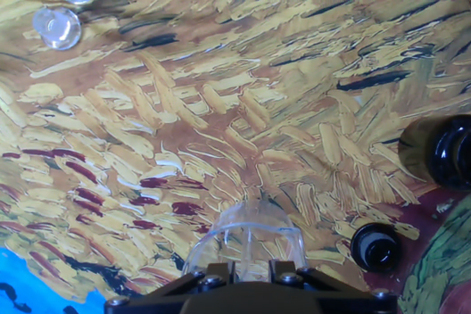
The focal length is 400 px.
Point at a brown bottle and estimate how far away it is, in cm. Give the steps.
Position in the image: (460, 151)
Endpoints: (460, 115), (460, 189)
Apparent span = 189 - 115 = 74 px
Actual span: about 5.1 cm
Distance from the camera = focal length * actual span / apparent span = 400 * 5.1 / 74 = 27.6 cm
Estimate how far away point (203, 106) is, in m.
0.365
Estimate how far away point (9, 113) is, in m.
0.375
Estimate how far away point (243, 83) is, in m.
0.362
